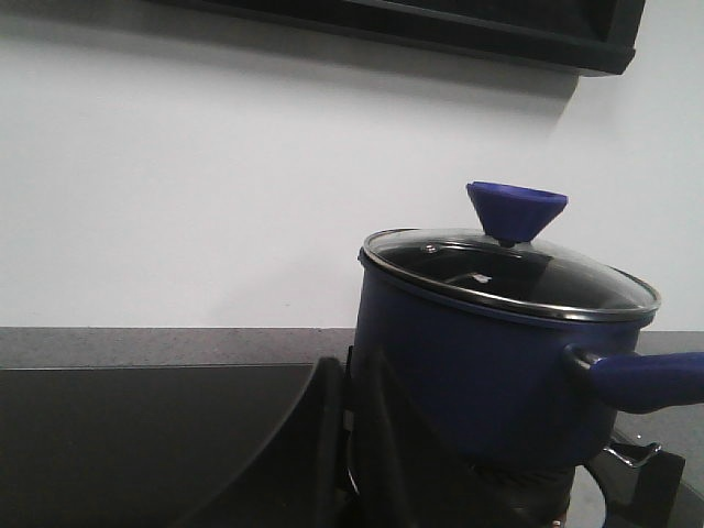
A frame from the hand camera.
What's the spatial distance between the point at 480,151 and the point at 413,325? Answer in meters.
0.372 meters.
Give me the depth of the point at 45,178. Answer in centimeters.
47.8 centimeters.
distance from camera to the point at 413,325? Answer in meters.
0.274 meters.
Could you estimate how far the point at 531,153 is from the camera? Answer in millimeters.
618 millimeters.
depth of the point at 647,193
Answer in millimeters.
672 millimeters.
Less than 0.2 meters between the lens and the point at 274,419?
No.
